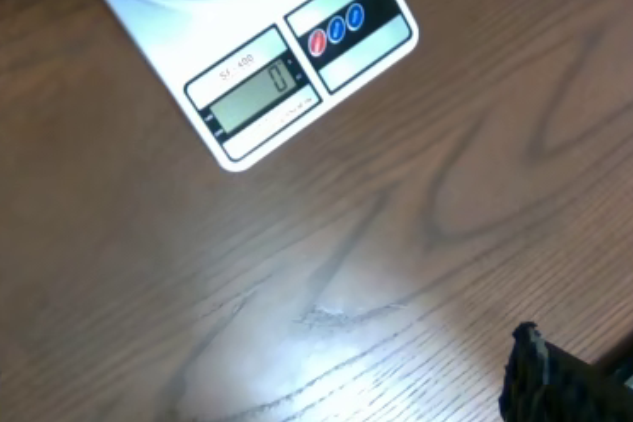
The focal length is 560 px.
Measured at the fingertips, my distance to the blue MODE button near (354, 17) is 280 millimetres.
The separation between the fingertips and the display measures 251 millimetres.
